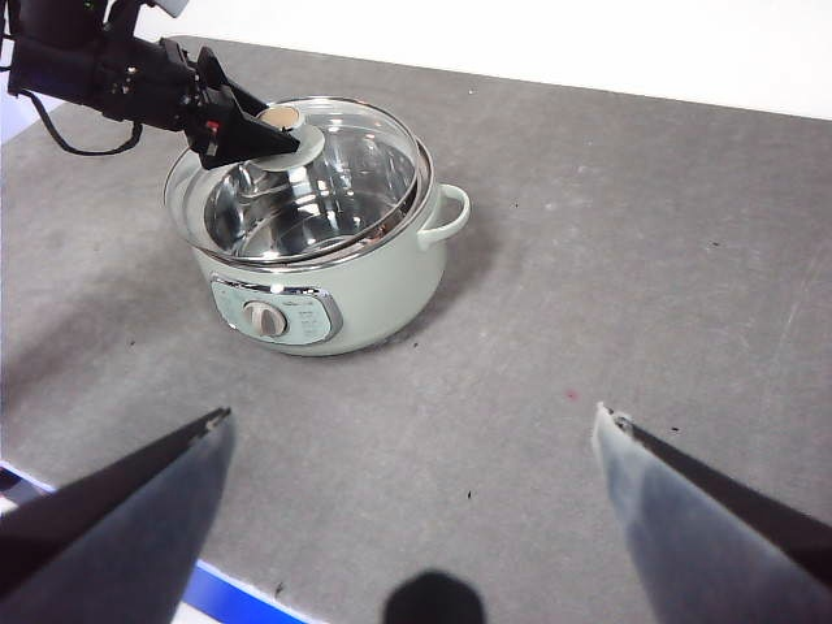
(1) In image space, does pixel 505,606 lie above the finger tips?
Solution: no
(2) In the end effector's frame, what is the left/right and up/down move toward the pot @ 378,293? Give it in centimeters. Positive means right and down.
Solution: [-4.1, 10.0]
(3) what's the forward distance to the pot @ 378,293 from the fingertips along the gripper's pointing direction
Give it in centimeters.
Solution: 37.1
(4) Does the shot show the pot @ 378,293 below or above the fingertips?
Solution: above
